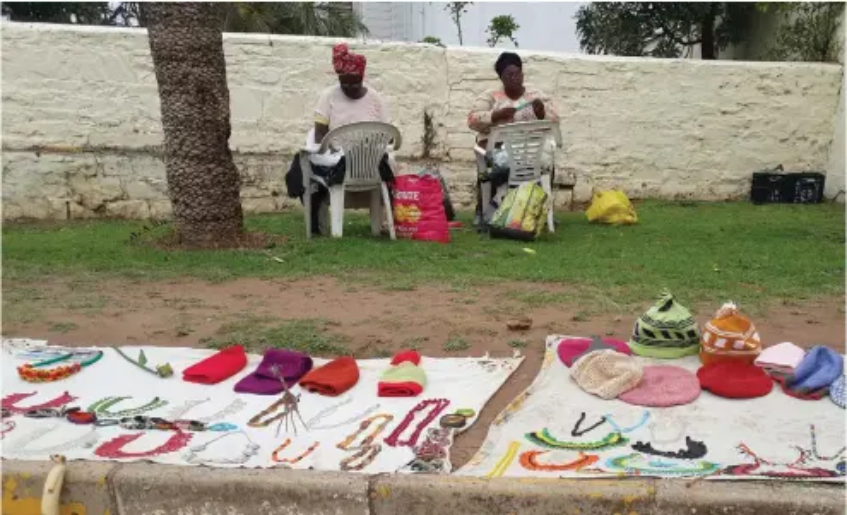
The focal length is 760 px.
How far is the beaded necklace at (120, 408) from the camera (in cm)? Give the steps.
Endpoints: (87, 408), (168, 403)
Physical size: about 33.2 cm
Size in the image = sqrt((168 - 87)^2 + (408 - 403)^2) = 81 px
Depth = focal length * physical size / size in the image = 760 * 33.2 / 81 = 311.5 cm
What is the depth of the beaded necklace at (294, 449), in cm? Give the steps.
Endpoints: (270, 459), (319, 442)
Physical size: about 18.3 cm
Size in the image = sqrt((319 - 270)^2 + (459 - 442)^2) = 52 px
Depth = focal length * physical size / size in the image = 760 * 18.3 / 52 = 267.5 cm
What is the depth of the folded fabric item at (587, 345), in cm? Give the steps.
Endpoints: (557, 356), (626, 342)
Physical size: about 31.8 cm
Size in the image = sqrt((626 - 557)^2 + (356 - 342)^2) = 70 px
Depth = focal length * physical size / size in the image = 760 * 31.8 / 70 = 345.3 cm
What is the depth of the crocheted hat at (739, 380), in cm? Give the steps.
Endpoints: (698, 379), (772, 379)
Physical size: about 29.8 cm
Size in the image = 772 - 698 = 74 px
Depth = focal length * physical size / size in the image = 760 * 29.8 / 74 = 306.1 cm
